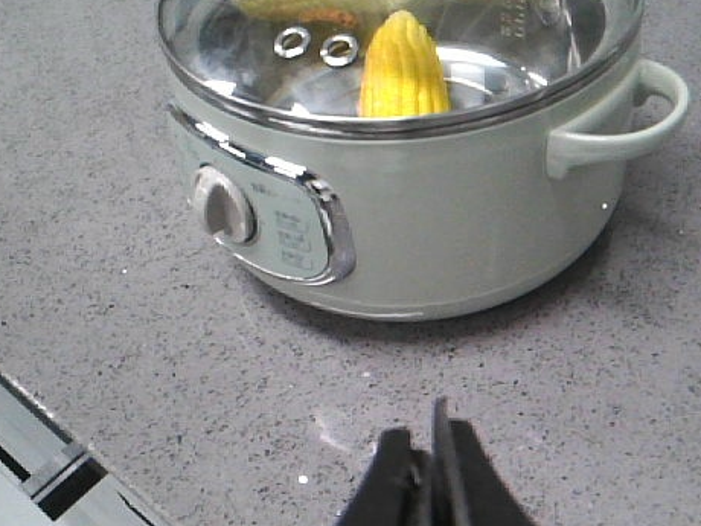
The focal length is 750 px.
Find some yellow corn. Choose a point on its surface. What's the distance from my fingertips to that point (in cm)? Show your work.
Where the fingertips would meet: at (433, 484), depth ≈ 11.7 cm
Yellow corn: at (400, 69), depth ≈ 41.1 cm
Forward = object depth - fingertip depth = 41.1 - 11.7 = 29.4 cm
Right of the fingertips ≈ -1.1 cm
Down from the fingertips ≈ -14.6 cm
Straight-line distance = sqrt(forward^2 + right^2 + down^2) = sqrt(29.4^2 + (-1.1)^2 + (-14.6)^2) = 32.8 cm
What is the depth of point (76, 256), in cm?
46.2
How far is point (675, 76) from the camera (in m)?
0.336
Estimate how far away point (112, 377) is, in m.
0.396
